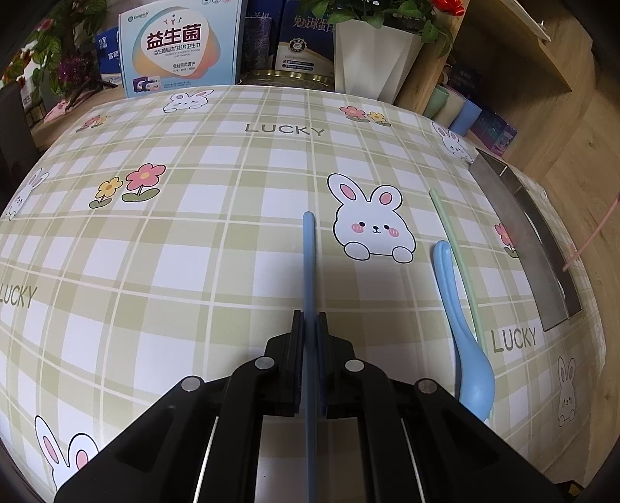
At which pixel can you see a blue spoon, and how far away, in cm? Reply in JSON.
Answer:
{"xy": [463, 333], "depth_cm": 13.7}

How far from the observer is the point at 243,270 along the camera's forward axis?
0.472 ft

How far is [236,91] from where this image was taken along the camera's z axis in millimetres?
307

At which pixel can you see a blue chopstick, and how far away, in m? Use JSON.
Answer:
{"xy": [309, 263], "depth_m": 0.153}

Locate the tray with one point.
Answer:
(515,240)

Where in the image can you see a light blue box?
[178, 50]

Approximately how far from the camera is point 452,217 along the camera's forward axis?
21.7 centimetres

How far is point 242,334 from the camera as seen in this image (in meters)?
0.123

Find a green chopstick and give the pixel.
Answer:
(453, 248)

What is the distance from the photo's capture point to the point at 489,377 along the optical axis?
10.3 cm

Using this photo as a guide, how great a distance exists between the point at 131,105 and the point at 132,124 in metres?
0.107

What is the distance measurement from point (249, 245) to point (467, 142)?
49.5 cm

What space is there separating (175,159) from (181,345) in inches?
6.91

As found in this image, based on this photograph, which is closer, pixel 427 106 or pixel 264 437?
pixel 264 437

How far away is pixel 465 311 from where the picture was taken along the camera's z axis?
0.156m

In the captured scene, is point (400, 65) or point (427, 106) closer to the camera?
point (400, 65)

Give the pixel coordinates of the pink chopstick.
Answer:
(595, 232)

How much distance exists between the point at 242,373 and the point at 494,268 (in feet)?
0.811

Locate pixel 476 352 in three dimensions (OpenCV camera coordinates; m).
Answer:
(0.116, 0.066, 0.125)

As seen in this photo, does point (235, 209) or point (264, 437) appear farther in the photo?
point (235, 209)

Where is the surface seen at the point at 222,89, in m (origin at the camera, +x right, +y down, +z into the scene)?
(-0.144, -0.282, 0.308)

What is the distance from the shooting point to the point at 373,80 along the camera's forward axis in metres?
0.332

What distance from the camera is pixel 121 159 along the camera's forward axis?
182 millimetres
